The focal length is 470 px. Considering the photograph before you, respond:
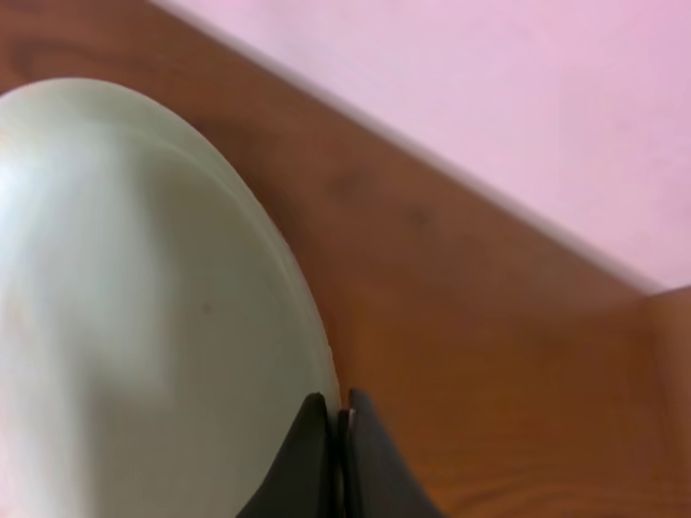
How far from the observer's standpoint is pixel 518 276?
574 mm

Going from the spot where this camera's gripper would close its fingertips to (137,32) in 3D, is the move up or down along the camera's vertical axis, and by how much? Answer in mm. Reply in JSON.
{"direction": "up", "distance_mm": 209}

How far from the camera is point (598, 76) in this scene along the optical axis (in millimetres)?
395

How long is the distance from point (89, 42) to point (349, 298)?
0.896 feet

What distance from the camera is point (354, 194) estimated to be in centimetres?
44.1

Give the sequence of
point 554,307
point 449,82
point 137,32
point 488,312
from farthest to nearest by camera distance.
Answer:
point 554,307
point 488,312
point 449,82
point 137,32

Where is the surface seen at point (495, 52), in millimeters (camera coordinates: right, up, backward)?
(121, 167, -381)

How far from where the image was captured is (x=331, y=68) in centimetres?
41.0

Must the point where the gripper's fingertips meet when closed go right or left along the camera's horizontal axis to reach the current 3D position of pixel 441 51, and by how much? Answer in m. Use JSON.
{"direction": "right", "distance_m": 0.083}

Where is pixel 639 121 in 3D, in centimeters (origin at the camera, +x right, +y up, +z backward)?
(27.0, 12.6, -43.7)

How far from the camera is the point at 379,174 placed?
1.552 ft

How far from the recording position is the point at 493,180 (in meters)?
0.53

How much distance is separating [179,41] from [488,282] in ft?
1.29

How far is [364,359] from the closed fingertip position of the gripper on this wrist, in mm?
293

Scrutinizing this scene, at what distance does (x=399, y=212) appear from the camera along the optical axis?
0.47 metres

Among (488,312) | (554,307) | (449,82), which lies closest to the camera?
(449,82)

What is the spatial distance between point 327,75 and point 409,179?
0.469 feet

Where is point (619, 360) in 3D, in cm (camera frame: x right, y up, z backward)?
(38.3, -14.2, -66.9)

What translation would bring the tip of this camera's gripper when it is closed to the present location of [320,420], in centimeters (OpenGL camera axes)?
(0.0, 0.7, 1.6)

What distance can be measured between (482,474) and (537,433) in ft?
0.34

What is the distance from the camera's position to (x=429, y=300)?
1.504ft

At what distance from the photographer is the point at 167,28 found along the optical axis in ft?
1.21

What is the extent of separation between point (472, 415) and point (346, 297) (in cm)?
17.2

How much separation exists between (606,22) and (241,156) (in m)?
0.29

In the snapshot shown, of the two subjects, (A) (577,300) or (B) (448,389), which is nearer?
(B) (448,389)

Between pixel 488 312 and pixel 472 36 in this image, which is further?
pixel 488 312

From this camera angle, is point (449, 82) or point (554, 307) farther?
point (554, 307)
